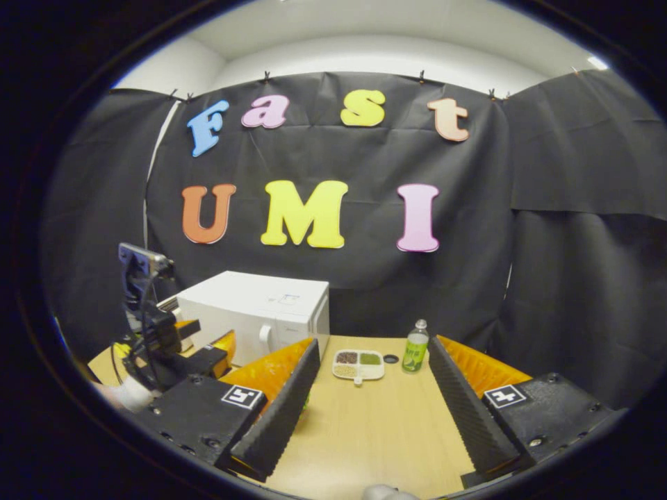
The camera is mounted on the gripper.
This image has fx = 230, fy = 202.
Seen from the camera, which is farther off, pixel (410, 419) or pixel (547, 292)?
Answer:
pixel (547, 292)
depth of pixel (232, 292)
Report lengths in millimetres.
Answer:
622 mm
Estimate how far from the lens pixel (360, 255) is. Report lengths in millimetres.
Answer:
883 mm
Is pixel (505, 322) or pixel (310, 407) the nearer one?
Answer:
pixel (310, 407)
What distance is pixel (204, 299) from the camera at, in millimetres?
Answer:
545 mm
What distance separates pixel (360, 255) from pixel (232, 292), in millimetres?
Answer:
512 mm
